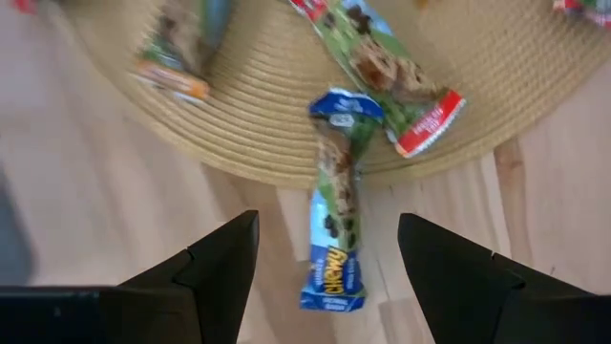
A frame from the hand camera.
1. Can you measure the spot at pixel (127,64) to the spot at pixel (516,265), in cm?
That's roughly 22.0 centimetres.
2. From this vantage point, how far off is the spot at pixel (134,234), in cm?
Close to 20.6 centimetres.
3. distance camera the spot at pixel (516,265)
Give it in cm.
Roughly 6.8 centimetres from the viewpoint.
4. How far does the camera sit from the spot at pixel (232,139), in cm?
About 19.3 centimetres.
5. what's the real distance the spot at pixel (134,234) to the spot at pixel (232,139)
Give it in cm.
Estimated: 9.4 centimetres.
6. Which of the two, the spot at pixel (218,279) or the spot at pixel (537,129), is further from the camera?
The spot at pixel (537,129).
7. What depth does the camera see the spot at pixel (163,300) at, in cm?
I'd estimate 4.8 centimetres.
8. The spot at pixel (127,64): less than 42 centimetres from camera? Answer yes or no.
yes
